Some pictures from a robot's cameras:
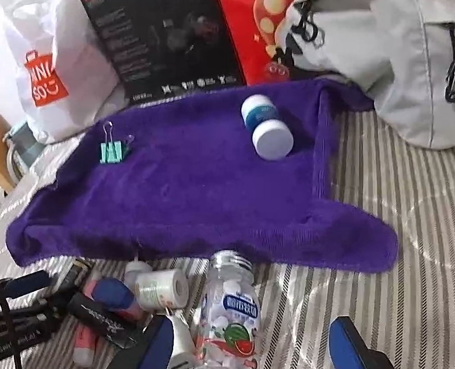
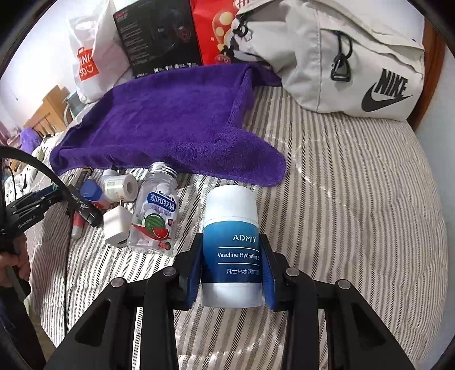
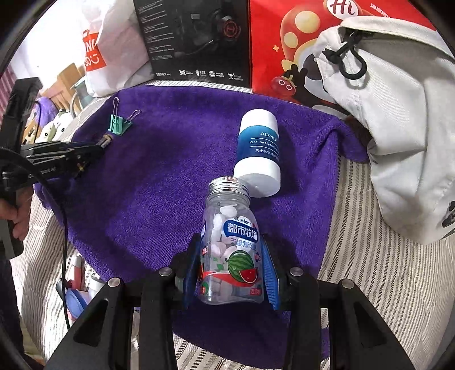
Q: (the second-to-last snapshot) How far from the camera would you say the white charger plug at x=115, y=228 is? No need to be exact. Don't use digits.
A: Thirteen centimetres
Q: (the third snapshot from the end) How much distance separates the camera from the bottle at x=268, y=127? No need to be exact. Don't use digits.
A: Twenty-seven centimetres
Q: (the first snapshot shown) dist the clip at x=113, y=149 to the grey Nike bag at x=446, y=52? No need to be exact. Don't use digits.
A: Thirty-eight centimetres
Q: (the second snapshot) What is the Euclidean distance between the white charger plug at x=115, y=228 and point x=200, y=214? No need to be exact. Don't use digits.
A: Eight centimetres
